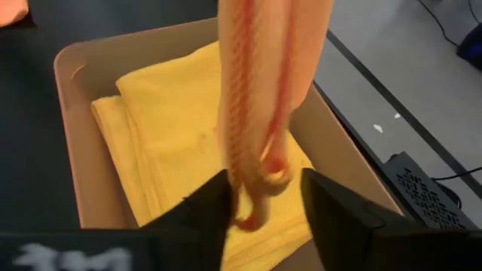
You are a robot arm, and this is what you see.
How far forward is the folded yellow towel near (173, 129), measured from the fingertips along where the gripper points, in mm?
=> The folded yellow towel near (173, 129): 112 mm.
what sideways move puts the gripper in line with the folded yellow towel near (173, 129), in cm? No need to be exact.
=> 7 cm left or so.
